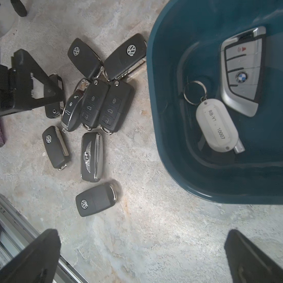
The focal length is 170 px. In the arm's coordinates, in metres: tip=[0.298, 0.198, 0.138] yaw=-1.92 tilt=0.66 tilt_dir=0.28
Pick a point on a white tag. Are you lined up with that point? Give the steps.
White tag: pixel (216, 123)
Spot straight below the gripper: (185, 186)
Gap right in the picture ~ 0.035 m
Gap up in the picture ~ 0.067 m
Picture right, in the arm's axes = (cos(yaw), sin(yaw)) = (cos(-1.92), sin(-1.92)) = (-0.342, -0.940)
Picture up, in the arm's axes = (-sin(yaw), cos(yaw)) = (0.940, -0.342)
Move = gap right * picture right + gap up * picture up = 0.035 * (-0.342, -0.940) + 0.067 * (0.940, -0.342) = (0.051, -0.056) m
Goal = tip + move = (0.298, 0.198) + (0.051, -0.056) = (0.349, 0.142) m
Length of the move = sqrt(0.051**2 + (-0.056)**2) = 0.076 m
Lined up (within 0.02 m)? 0.076 >= 0.02, so no
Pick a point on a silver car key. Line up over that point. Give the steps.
Silver car key: pixel (242, 71)
Spot straight below the gripper: (185, 186)
Gap right in the picture ~ 0.060 m
Gap up in the picture ~ 0.115 m
Picture right, in the arm's axes = (cos(yaw), sin(yaw)) = (cos(-1.92), sin(-1.92)) = (-0.342, -0.940)
Picture up, in the arm's axes = (-sin(yaw), cos(yaw)) = (0.940, -0.342)
Move = gap right * picture right + gap up * picture up = 0.060 * (-0.342, -0.940) + 0.115 * (0.940, -0.342) = (0.088, -0.096) m
Goal = tip + move = (0.298, 0.198) + (0.088, -0.096) = (0.386, 0.102) m
Length of the move = sqrt(0.088**2 + (-0.096)**2) = 0.130 m
Lined up before moving (within 0.02 m)? 0.130 >= 0.02, so no
